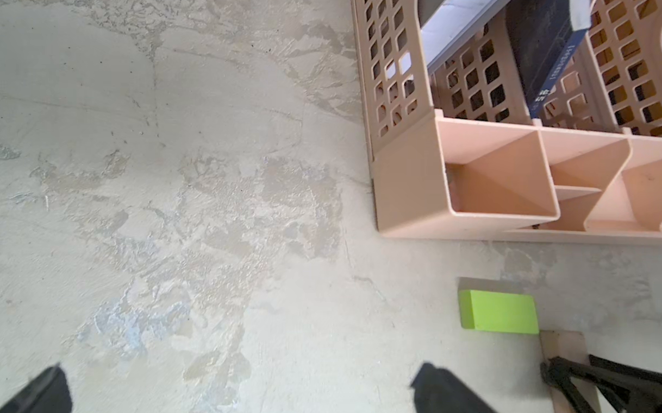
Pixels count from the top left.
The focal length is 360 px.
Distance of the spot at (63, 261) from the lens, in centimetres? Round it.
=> 23 cm
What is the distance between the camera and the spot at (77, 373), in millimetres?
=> 222 mm
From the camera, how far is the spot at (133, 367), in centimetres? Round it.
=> 24 cm
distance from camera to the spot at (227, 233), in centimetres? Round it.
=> 28 cm
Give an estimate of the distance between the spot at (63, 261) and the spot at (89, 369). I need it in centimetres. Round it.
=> 7 cm
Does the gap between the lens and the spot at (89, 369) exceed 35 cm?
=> no
